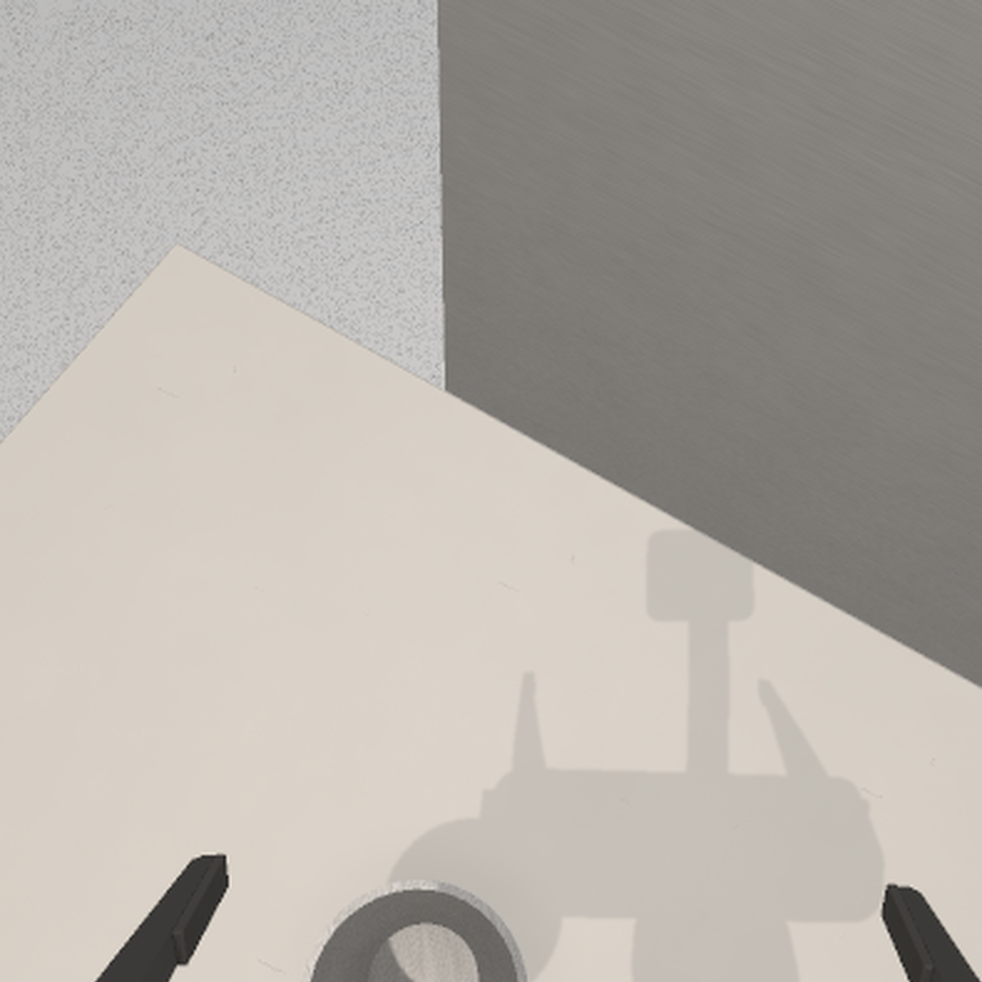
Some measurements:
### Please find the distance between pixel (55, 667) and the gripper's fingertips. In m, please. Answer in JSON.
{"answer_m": 0.370}

